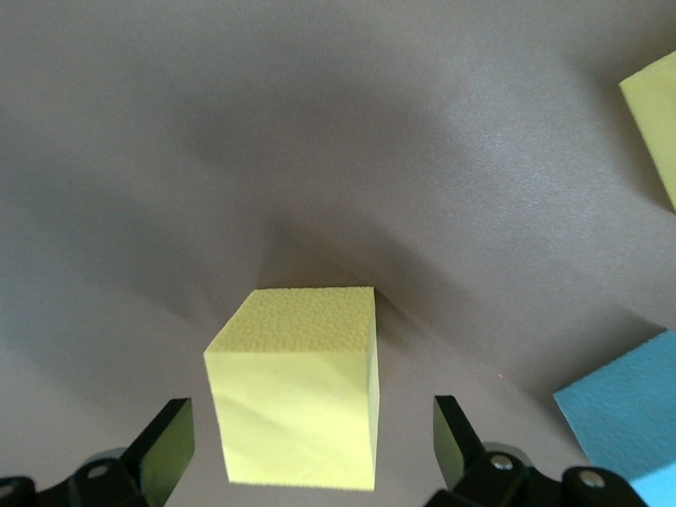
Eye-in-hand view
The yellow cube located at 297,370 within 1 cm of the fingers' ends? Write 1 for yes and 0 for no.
0
